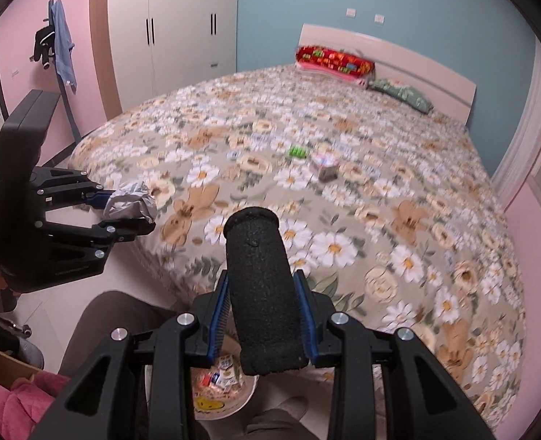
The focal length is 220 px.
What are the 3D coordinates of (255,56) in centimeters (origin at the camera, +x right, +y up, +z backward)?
(-15.9, 195.9, -215.4)

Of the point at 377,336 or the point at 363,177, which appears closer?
the point at 377,336

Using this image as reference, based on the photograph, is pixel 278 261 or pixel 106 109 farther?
pixel 106 109

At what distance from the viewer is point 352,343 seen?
63mm

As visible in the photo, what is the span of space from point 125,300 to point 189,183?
1.013ft

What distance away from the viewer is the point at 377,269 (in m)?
0.35

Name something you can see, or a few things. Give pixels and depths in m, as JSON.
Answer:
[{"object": "black foam cylinder", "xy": [264, 290], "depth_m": 0.095}, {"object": "paper", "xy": [129, 202], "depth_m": 0.157}, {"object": "small carton", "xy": [324, 165], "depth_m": 0.506}]

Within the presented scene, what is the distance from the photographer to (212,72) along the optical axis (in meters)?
2.13

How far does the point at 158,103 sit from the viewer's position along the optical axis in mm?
890

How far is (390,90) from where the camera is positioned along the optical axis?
1.35 metres

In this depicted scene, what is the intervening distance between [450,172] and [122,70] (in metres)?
2.35

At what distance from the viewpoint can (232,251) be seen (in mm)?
113

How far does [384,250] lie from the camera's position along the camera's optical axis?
1.246ft

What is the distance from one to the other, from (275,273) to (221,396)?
737mm

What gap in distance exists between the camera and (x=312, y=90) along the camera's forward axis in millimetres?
1184

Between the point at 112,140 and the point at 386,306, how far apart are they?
937 mm

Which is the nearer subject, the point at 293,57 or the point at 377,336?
the point at 377,336

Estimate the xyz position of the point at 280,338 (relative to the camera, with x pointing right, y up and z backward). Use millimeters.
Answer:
(5, -49, -83)
